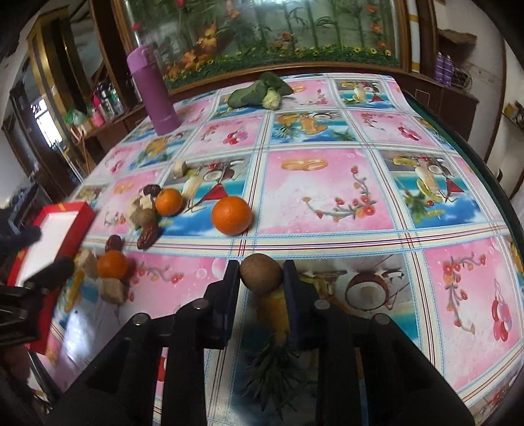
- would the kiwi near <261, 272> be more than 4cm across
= Nope.
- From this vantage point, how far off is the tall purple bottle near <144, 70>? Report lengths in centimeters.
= 28.5
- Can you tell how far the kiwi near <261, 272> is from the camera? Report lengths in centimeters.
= 10.9
